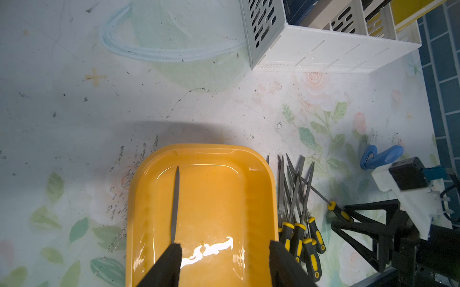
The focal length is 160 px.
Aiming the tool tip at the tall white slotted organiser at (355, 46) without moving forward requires 22.1 cm right and 11.7 cm up.
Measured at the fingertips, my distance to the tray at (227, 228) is 16.0 cm.
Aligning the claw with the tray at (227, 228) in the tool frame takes 0.4 cm right and 11.8 cm down.
